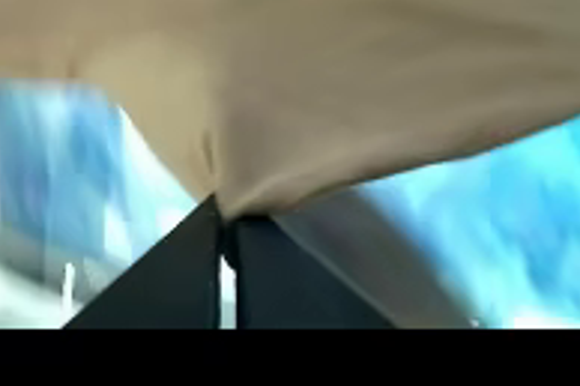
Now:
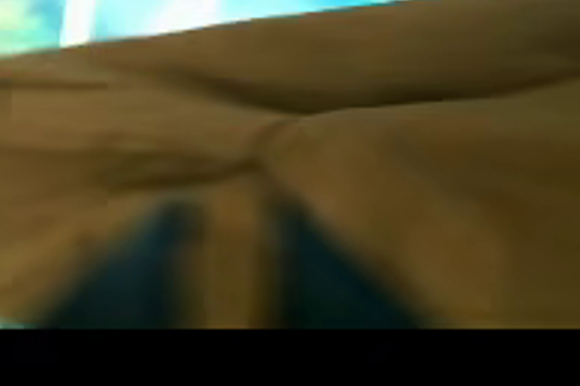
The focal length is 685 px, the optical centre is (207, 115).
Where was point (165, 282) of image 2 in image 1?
on the gripper
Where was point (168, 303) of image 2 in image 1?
on the gripper
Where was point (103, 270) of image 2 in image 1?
on the gripper
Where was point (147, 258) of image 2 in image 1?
on the gripper
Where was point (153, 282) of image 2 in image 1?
on the gripper
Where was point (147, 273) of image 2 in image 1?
on the gripper
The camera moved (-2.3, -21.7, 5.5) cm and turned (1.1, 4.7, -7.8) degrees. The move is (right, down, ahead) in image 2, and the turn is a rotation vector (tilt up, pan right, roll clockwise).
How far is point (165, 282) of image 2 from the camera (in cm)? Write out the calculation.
In image 1: it moves with the camera, so can't triangulate
Depth ≈ 11.4 cm
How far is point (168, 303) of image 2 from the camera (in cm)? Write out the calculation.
In image 1: it moves with the camera, so can't triangulate
Depth ≈ 10.9 cm
